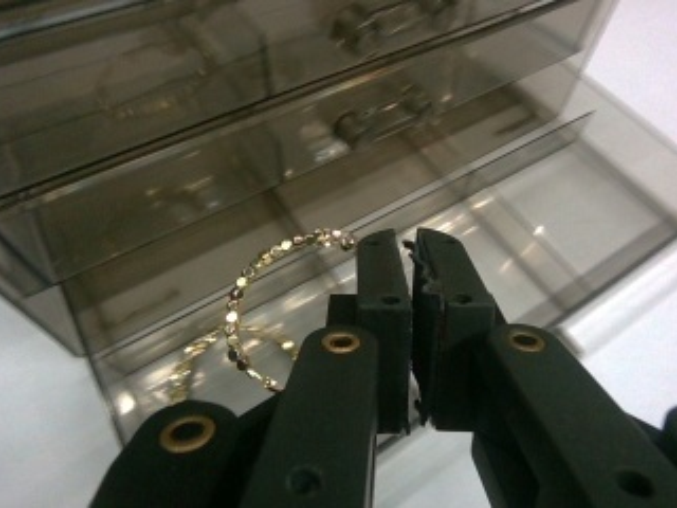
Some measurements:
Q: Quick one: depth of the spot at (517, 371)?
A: 64 mm.
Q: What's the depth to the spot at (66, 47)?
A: 91 mm.
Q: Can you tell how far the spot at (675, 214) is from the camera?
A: 196 mm.
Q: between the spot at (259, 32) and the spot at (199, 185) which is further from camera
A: The spot at (199, 185).
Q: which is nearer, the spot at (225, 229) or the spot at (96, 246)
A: The spot at (96, 246).
